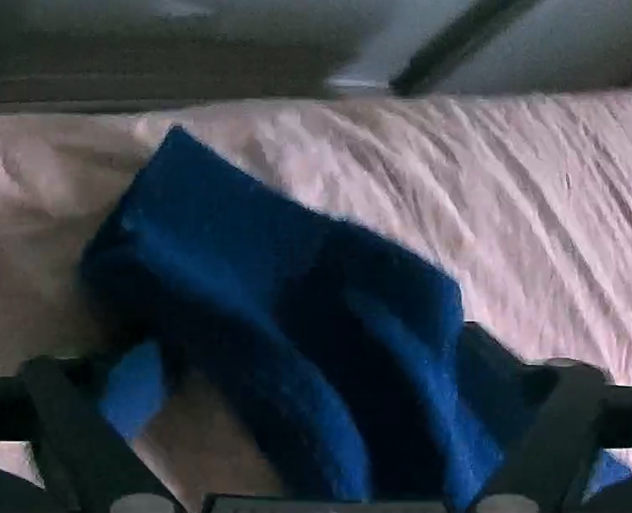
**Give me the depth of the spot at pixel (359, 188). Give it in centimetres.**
That's 22.2cm.

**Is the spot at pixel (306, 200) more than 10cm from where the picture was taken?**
Yes.

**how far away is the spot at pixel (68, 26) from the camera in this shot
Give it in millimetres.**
About 548mm.

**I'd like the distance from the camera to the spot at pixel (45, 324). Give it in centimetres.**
Roughly 13.9cm.

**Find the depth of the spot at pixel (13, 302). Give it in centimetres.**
About 13.7cm from the camera.

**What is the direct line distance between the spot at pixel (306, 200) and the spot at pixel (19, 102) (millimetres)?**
Roughly 496mm.

